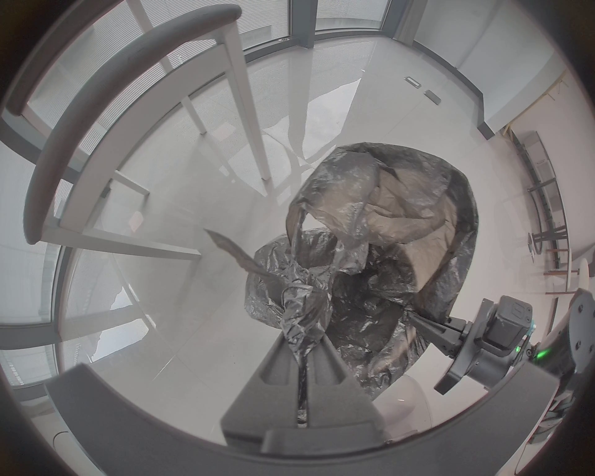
Q1. what depth is the surface at (224, 290) at
Roughly is fine. Reply in plain English.
A1. From where the picture was taken, the surface at (224, 290) is about 0.44 m away.

Q2. What is the true 3D distance from the surface at (294, 191) to the surface at (193, 338)? Roughly is fine. Reply in plain English.
A2. The distance from the surface at (294, 191) to the surface at (193, 338) is 0.58 m.

Q3. Based on this photo, what's the distance between the surface at (214, 165) and the surface at (226, 223)? Roughly is fine. Reply in plain English.
A3. The distance from the surface at (214, 165) to the surface at (226, 223) is 0.22 m.

Q4. Depth of the surface at (226, 223) from the viewer? Roughly is fine. Reply in plain English.
A4. The surface at (226, 223) sits 0.47 m from the camera.

Q5. Distance, the surface at (178, 342) to the surface at (214, 280)? Roughly is fine. Reply in plain English.
A5. The estimated distance from the surface at (214, 280) to the surface at (178, 342) is 0.27 m.

